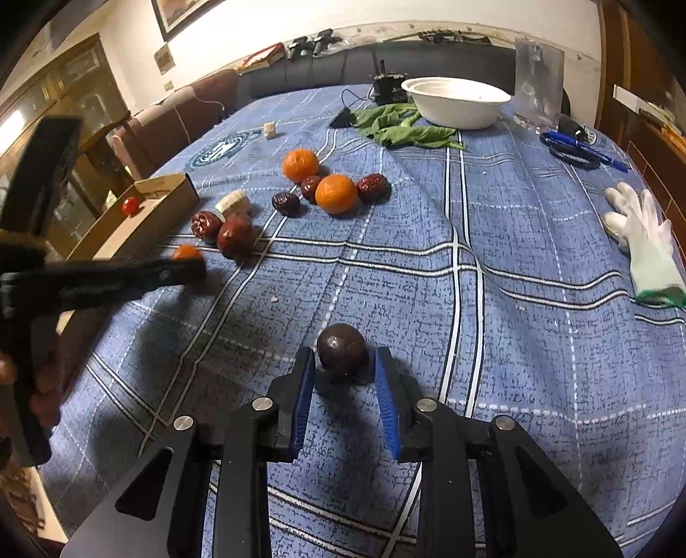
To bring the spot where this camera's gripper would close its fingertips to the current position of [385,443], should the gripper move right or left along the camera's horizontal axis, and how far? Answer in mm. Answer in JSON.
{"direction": "right", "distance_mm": 18}

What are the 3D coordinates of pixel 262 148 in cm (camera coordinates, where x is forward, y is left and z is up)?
(32.6, 11.1, 19.5)

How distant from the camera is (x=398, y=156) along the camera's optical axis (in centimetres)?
24.0

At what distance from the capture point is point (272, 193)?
0.784 ft

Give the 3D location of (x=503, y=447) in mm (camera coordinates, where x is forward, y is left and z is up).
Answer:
(52, -44, -44)

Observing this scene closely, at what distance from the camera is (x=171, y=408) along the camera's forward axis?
12.5cm

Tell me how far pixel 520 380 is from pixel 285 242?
6.92 inches

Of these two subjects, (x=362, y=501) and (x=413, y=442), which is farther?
(x=362, y=501)

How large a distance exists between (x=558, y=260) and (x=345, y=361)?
154 millimetres

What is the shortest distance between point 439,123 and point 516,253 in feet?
0.713

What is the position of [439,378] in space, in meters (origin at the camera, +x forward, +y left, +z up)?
(0.113, -0.047, -0.044)

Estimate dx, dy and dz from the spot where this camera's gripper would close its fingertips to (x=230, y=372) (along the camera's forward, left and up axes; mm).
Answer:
(6, 64, -13)

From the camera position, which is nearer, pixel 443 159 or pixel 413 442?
pixel 413 442

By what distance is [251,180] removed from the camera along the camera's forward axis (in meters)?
0.268

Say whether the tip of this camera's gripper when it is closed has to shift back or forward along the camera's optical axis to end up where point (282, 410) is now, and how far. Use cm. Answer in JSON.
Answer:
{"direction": "back", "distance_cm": 5.5}

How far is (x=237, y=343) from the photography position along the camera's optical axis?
14.7 cm

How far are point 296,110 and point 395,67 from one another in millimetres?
821

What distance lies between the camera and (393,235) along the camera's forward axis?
0.176 m

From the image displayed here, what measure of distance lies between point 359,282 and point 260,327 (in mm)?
65

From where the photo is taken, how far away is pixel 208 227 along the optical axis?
0.195 metres

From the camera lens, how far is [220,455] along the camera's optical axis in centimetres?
6.0

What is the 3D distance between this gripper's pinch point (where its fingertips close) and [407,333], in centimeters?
3.5

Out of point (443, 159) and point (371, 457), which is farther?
point (443, 159)

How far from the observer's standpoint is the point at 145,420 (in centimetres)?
12.1

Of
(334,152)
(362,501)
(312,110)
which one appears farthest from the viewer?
(312,110)

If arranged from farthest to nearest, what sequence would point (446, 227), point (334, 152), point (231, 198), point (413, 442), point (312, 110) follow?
point (312, 110), point (334, 152), point (231, 198), point (446, 227), point (413, 442)

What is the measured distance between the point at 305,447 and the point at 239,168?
0.316 meters
